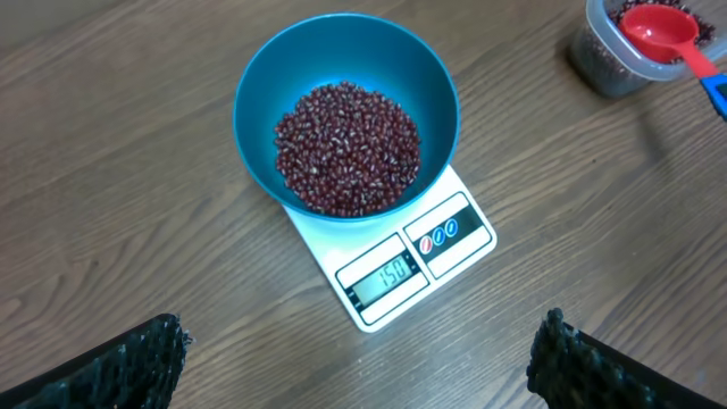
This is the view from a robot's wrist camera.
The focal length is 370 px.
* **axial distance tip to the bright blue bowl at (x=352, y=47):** 10.7 inches
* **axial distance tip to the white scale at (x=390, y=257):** 8.0 inches
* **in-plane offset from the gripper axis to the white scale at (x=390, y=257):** Right 0.9 inches / down 4.5 inches
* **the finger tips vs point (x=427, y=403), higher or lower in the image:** Higher
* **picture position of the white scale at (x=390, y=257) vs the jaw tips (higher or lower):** Higher
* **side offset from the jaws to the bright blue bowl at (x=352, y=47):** Left 0.4 inches
